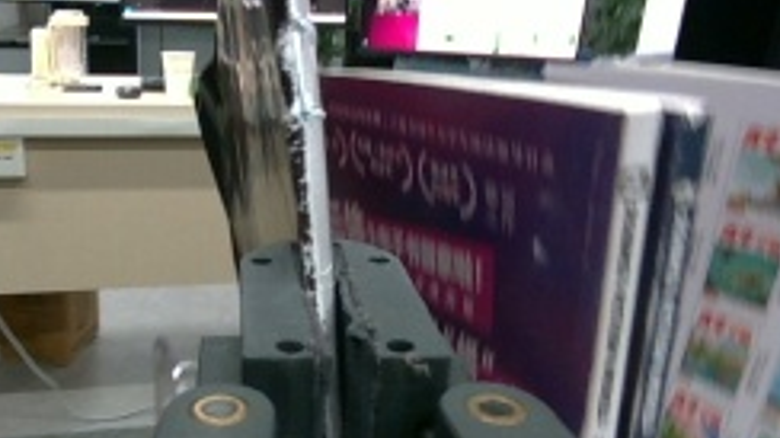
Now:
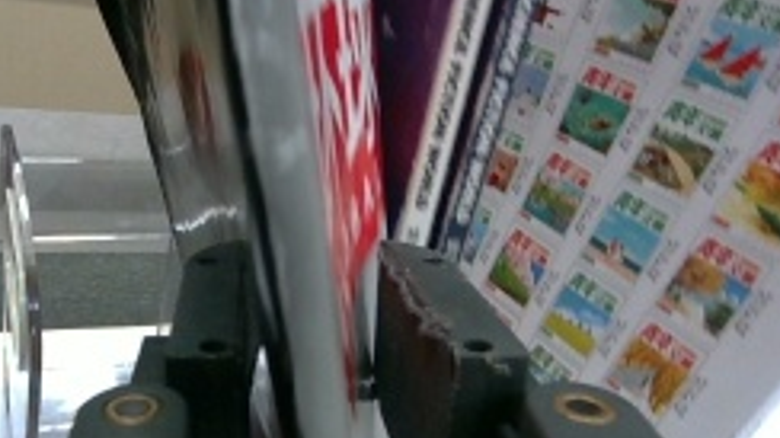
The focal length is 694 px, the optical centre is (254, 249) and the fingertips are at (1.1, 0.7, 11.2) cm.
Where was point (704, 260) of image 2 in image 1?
out of view
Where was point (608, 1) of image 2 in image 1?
[732, 162]
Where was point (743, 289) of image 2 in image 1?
out of view
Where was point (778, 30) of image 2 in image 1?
out of view
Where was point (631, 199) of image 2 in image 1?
out of view
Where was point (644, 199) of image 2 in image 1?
out of view
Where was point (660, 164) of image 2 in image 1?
out of view
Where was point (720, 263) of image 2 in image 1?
out of view
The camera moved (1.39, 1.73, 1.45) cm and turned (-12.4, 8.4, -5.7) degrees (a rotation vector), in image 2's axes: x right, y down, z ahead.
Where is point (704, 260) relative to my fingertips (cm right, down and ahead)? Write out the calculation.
Same point in image 1: out of view, so can't triangulate
Depth by eye ≈ 23.5 cm
Right of the camera ≈ 15.4 cm
Down from the camera ≈ 0.4 cm
From the fingertips = (right, down, depth) - fingertips = (15.4, 0.4, 23.5) - (1.1, 0.7, 11.2) = (14.3, -0.3, 12.3) cm
Between the fingers? no
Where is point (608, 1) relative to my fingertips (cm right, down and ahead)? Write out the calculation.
Same point in image 1: (732, 162)
Lens distortion: small
With the camera's turn undone = (732, 162) rotated by (12.4, -8.4, 5.7) degrees = (624, 60)
Disparity in y = 60 - 1 = 59 px
Pixels from centre = 60 - 249 = -189 px
Depth = (focal length × move down - pixels from centre × move ahead) / disparity = (694 × 1.73 - (-189) × 1.45) / 59 = (1200.62 - (-274.05)) / 59 = 1474.67 / 59 = 25.0 cm
Right of the camera ≈ 13.0 cm
Down from the camera ≈ -9.0 cm
From the fingertips = (right, down, depth) - fingertips = (13.0, -9.0, 25.0) - (1.1, 0.7, 11.2) = (11.9, -9.7, 13.8) cm
Between the fingers? no
